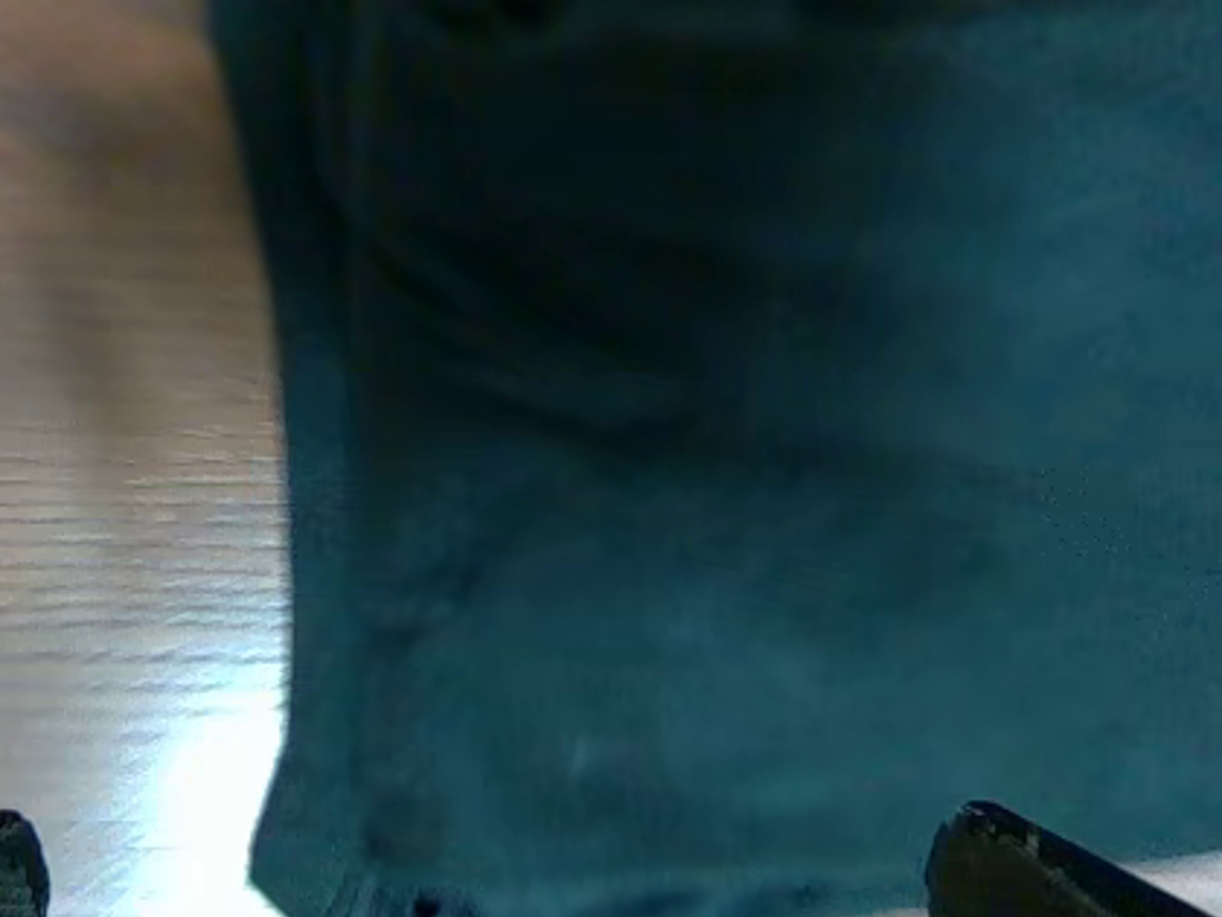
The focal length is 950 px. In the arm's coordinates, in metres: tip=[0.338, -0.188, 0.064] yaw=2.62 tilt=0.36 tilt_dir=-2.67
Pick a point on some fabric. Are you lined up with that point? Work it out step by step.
Fabric: at (816, 315)
Where the gripper would land: (406, 665)
Error right in the picture ≈ 0.068 m
Error up in the picture ≈ 0.059 m
Picture right, in the arm's axes = (cos(yaw), sin(yaw)) = (cos(2.62), sin(2.62)) = (-0.867, 0.498)
Picture up, in the arm's axes = (-sin(yaw), cos(yaw)) = (-0.498, -0.867)
Move = error right × picture right + error up × picture up = 0.068 × (-0.867, 0.498) + 0.059 × (-0.498, -0.867) = (-0.088, -0.017) m
Target = tip + move = (0.338, -0.188) + (-0.088, -0.017) = (0.250, -0.205) m
Length of the move = √((-0.088)² + (-0.017)²) = 0.090 m
Lined up (within 0.02 m)? 0.090 ≥ 0.02, so no
